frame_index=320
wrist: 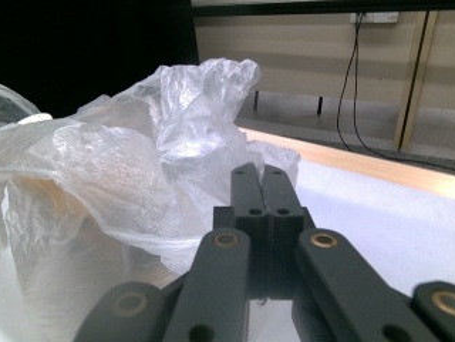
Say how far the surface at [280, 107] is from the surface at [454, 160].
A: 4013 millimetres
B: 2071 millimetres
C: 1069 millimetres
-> C
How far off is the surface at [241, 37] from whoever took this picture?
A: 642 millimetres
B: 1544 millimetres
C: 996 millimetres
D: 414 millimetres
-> B
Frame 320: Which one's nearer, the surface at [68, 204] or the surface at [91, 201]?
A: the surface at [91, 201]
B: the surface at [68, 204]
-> A
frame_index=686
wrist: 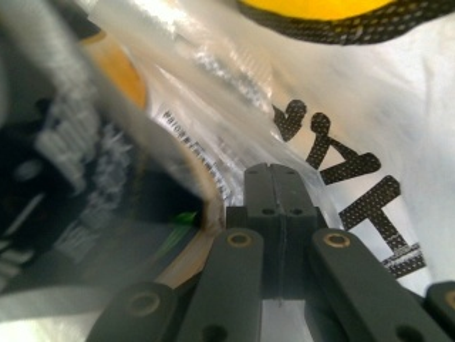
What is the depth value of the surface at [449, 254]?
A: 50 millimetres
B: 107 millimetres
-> B
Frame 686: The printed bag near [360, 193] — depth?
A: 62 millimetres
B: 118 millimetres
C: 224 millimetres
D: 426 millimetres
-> B
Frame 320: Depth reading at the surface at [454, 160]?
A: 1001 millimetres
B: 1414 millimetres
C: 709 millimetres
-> B
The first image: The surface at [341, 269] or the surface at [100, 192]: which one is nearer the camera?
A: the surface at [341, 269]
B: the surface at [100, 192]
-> A
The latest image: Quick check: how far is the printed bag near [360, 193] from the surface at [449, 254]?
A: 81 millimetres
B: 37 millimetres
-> B
